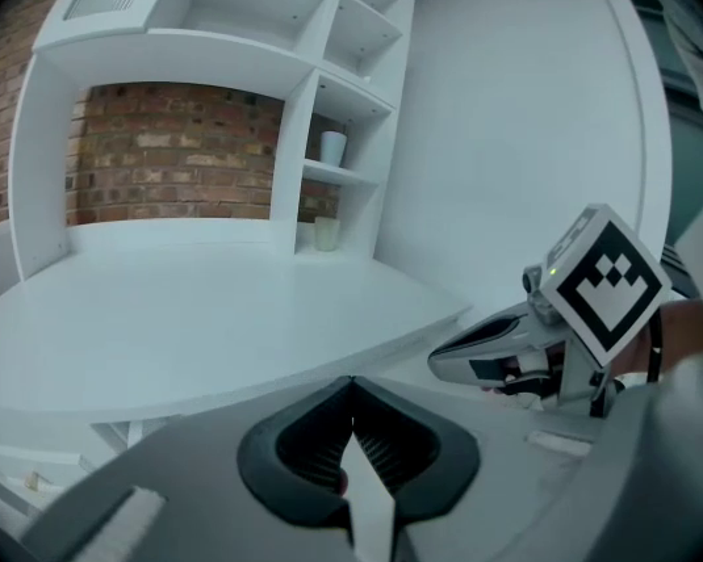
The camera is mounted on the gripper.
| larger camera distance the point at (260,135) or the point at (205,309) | The point at (260,135) |
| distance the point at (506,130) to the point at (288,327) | 918 mm |
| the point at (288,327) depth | 240 mm |
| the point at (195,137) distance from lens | 473 mm |
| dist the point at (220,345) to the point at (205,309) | 88 mm |
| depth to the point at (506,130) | 505 mm |
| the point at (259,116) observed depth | 562 mm |
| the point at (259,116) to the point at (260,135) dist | 75 mm |
